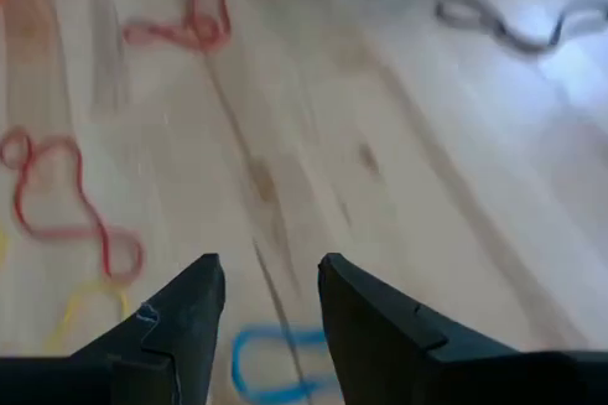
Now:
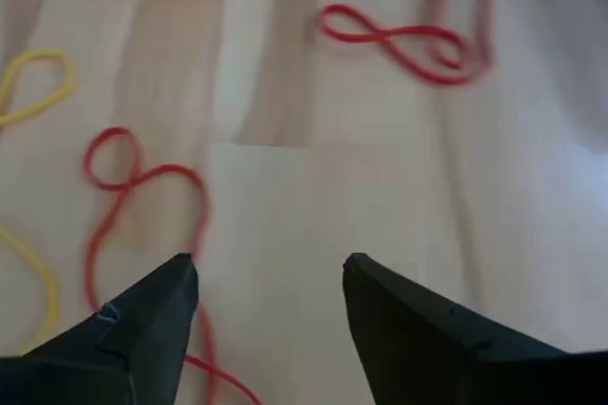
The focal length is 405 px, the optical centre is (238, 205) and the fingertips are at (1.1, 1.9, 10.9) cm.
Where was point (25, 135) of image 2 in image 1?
out of view
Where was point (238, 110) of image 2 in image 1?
[86, 99]
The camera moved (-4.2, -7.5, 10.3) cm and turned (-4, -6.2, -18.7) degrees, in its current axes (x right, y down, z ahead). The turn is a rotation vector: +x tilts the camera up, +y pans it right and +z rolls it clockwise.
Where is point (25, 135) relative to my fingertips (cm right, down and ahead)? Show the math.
In image 1: out of view, so can't triangulate
Estimated depth ≈ 16.6 cm
Right of the camera = (x - centre x) * depth / focal length = (25 - 238) * 16.6 / 405 = -8.7 cm
Down from the camera = (y - centre y) * depth / focal length = (135 - 205) * 16.6 / 405 = -2.9 cm
From the fingertips = (right, down, depth) - fingertips = (-8.7, -2.9, 16.6) - (1.1, 1.9, 10.9) = (-9.8, -4.8, 5.7) cm
Between the fingers? no
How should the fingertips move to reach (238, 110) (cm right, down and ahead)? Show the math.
In image 1: (86, 99)
Lens distortion: small
Corrected for the turn = (86, 99) rotated by (4, 6.2, 18.7) degrees = (176, 36)
Disparity in y = 36 - 110 = -74 px
Pixels from centre = 36 - 205 = -169 px
Depth = (focal length * move down - pixels from centre * move ahead) / disparity = (405 * (-7.5) - (-169) * 10.3) / (-74) = (-3037.5 - (-1740.7)) / (-74) = -1296.8 / (-74) = 17.5 cm
Right of the camera = (x - centre x) * depth / focal length = (238 - 238) * 17.5 / 405 = 0.0 cm
Down from the camera = (y - centre y) * depth / focal length = (110 - 205) * 17.5 / 405 = -4.1 cm
From the fingertips = (right, down, depth) - fingertips = (0.0, -4.1, 17.5) - (1.1, 1.9, 10.9) = (-1.1, -6.0, 6.6) cm
Between the fingers? no
